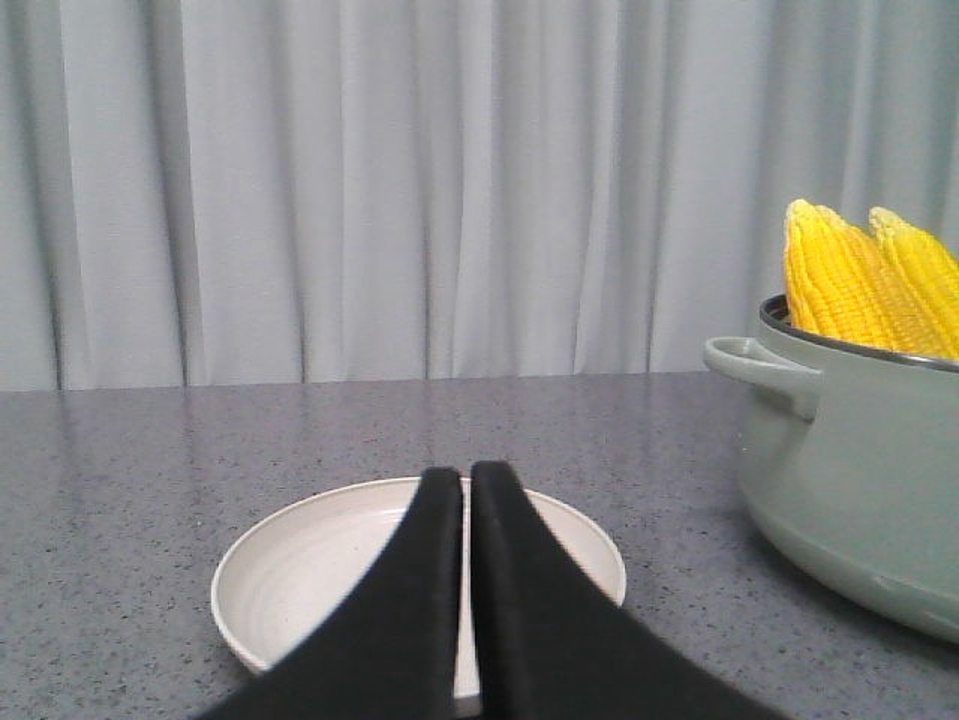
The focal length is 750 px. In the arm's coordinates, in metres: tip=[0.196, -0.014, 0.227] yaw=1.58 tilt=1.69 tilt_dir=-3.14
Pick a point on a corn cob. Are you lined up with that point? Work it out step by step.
Corn cob: pixel (920, 258)
Spot straight below the gripper: below the image
Error right in the image: about 0.285 m
Error up in the image: about 0.337 m
Image right, in the arm's axes = (cos(yaw), sin(yaw)) = (cos(1.58), sin(1.58)) = (-0.009, 1.000)
Image up, in the arm's axes = (-sin(yaw), cos(yaw)) = (-1.000, -0.009)
Move = error right * image right + error up * image up = 0.285 * (-0.009, 1.000) + 0.337 * (-1.000, -0.009) = (-0.340, 0.282) m
New position = tip + move = (0.196, -0.014) + (-0.340, 0.282) = (-0.144, 0.268) m
Length of the move = sqrt((-0.340)^2 + 0.282^2) = 0.442 m
Lined up (within 0.02 m)? 0.442 >= 0.02, so no
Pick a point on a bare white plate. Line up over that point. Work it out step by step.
Bare white plate: pixel (285, 576)
Spot straight below the gripper: below the image
Error right in the image: about -0.085 m
Error up in the image: about 0.227 m
Image right, in the arm's axes = (cos(yaw), sin(yaw)) = (cos(1.58), sin(1.58)) = (-0.009, 1.000)
Image up, in the arm's axes = (-sin(yaw), cos(yaw)) = (-1.000, -0.009)
Move = error right * image right + error up * image up = -0.085 * (-0.009, 1.000) + 0.227 * (-1.000, -0.009) = (-0.226, -0.087) m
New position = tip + move = (0.196, -0.014) + (-0.226, -0.087) = (-0.030, -0.101) m
Length of the move = sqrt((-0.226)^2 + (-0.087)^2) = 0.242 m
Lined up to begin with (within 0.02 m)? 0.242 >= 0.02, so no
